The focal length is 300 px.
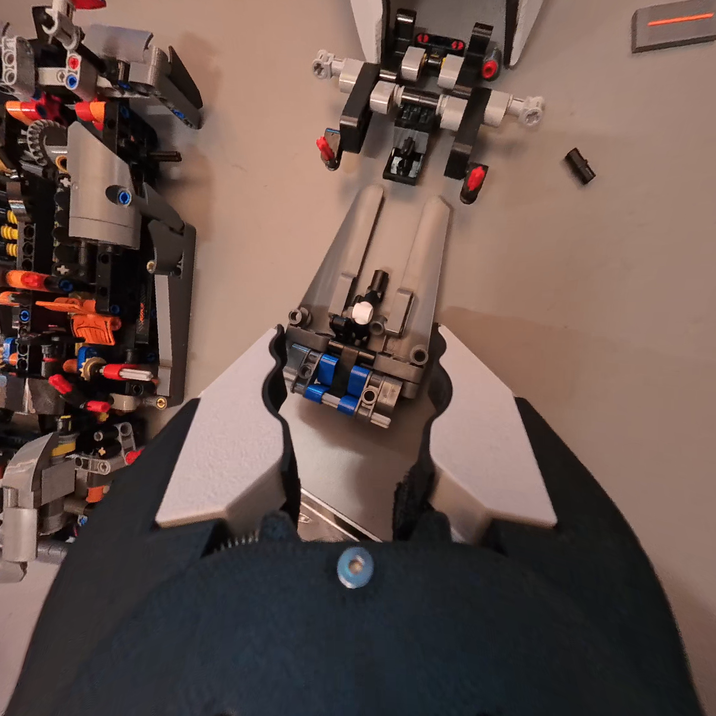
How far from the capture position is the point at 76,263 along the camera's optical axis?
0.475ft

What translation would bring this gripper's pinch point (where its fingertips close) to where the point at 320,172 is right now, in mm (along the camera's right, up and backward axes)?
(-20, 82, -6)

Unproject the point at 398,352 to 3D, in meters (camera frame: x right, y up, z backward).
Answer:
(0.020, 0.003, -0.149)

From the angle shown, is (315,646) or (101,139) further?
(101,139)

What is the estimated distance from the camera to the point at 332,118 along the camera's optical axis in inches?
6.11

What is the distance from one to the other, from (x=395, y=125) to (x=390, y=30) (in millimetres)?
43

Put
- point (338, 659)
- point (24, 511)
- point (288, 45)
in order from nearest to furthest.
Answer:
point (338, 659), point (24, 511), point (288, 45)

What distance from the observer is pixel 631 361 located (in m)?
0.140

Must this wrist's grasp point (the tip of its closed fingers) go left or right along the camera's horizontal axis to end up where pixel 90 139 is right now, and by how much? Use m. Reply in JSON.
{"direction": "left", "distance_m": 0.110}

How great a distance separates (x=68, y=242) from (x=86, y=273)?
1.5cm

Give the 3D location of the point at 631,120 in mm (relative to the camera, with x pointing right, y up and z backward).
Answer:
(124, 107, -135)

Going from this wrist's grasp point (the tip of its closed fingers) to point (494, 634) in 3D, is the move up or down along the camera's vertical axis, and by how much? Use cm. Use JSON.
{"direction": "down", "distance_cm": 5.4}

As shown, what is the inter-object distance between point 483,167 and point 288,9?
0.447 ft

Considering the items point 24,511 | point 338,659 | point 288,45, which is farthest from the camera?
point 288,45

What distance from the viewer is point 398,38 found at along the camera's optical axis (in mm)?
138

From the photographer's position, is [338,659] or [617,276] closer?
[338,659]

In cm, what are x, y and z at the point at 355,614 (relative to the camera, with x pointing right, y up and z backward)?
(0.0, -3.8, -4.4)

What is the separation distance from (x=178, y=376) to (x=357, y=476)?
114 millimetres

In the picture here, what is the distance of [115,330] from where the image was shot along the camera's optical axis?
166 mm

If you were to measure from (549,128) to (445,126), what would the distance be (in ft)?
0.176

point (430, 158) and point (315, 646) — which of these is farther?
point (430, 158)

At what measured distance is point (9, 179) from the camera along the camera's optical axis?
144 millimetres

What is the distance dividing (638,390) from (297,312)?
0.542ft

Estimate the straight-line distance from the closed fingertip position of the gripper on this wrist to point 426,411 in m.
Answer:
0.056

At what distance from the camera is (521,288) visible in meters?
0.146

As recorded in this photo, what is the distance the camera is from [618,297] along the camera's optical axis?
0.459ft

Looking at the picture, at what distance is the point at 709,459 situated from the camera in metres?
0.137
